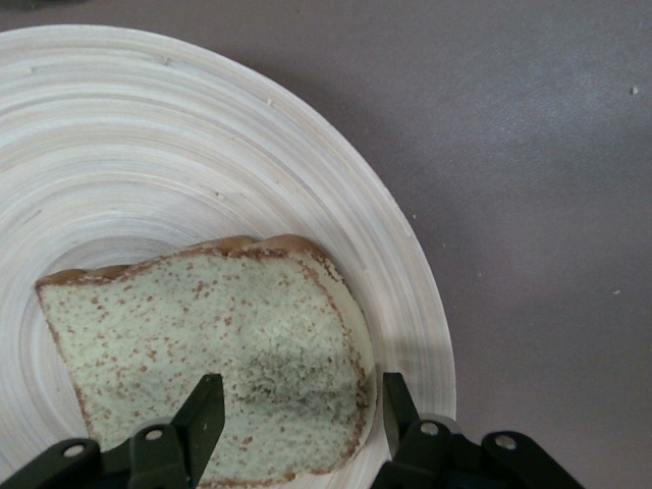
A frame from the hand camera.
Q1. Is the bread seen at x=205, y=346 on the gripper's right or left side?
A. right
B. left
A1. B. left

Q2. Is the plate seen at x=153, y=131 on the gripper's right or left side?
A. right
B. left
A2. B. left

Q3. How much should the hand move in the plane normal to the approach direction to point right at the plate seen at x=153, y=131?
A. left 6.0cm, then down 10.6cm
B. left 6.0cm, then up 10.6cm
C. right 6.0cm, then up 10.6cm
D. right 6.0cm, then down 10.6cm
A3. B. left 6.0cm, then up 10.6cm

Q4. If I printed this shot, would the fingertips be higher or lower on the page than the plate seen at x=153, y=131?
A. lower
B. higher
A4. A. lower

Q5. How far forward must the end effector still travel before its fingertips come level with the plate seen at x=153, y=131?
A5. 0.7cm

